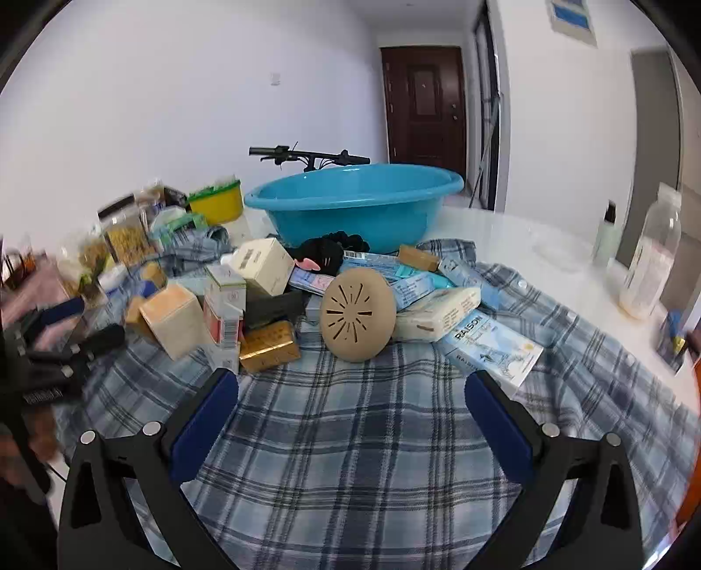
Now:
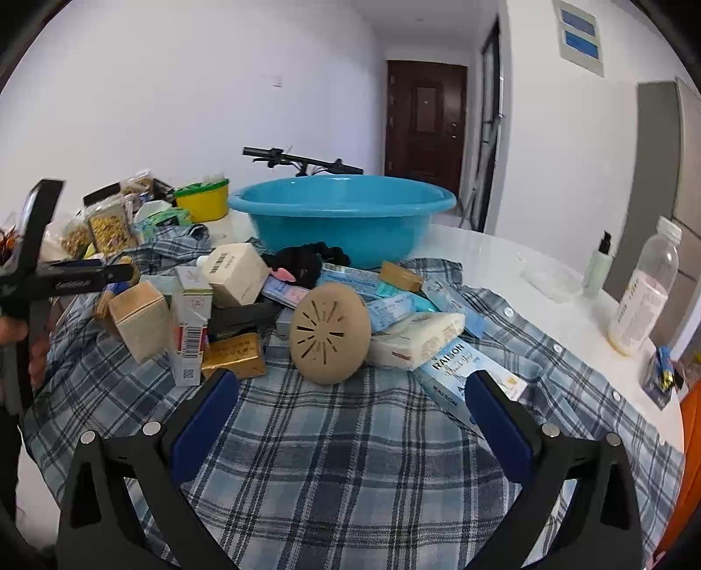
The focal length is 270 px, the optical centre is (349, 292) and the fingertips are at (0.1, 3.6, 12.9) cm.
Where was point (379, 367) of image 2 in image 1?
[406, 341]
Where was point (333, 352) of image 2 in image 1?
[363, 330]
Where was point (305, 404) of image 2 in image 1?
[340, 382]
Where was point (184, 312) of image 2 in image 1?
[221, 306]
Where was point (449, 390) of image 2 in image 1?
[471, 357]
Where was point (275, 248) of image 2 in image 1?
[297, 241]
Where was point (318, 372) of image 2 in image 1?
[350, 350]
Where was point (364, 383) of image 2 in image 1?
[393, 357]
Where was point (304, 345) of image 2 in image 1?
[335, 327]
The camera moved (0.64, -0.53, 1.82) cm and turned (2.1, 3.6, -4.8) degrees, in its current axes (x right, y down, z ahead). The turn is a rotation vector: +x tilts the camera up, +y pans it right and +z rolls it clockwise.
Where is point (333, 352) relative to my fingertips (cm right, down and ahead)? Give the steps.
Match in image 1: (363, 330)
Lens distortion: small
Corrected for the turn = (363, 330) rotated by (-2.1, -3.6, 4.8) degrees = (342, 340)
Parallax in y = 340 − 352 = -12 px
Pixels from centre = 340 − 292 = 48 px
Depth = (focal length × move down − pixels from centre × move ahead) / parallax = (270 × (-0.53) − 48 × 1.82) / (-12) = (-143.1 − 87.36) / (-12) = -230.46 / (-12) = 19.2 cm
Right of the camera = (x − centre x) × depth / focal length = (333 − 349) × 19.2 / 270 = -1.1 cm
Down from the camera = (y − centre y) × depth / focal length = (352 − 292) × 19.2 / 270 = 4.3 cm
Offset = (right, down, depth) − fingertips = (-1.1, 4.3, 19.2) − (0.1, 3.6, 12.9) = (-1.2, 0.7, 6.3) cm
Would the fingertips close on that exact spot? no
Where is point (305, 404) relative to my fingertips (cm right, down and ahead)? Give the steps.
Match in image 1: (340, 382)
Lens distortion: too large to triangulate
Depth by eye ≈ 19.0 cm
Right of the camera ≈ -3.3 cm
Down from the camera ≈ 8.5 cm
Offset = (right, down, depth) − fingertips = (-3.3, 8.5, 19.0) − (0.1, 3.6, 12.9) = (-3.4, 4.9, 6.1) cm
Would the fingertips close on that exact spot? no
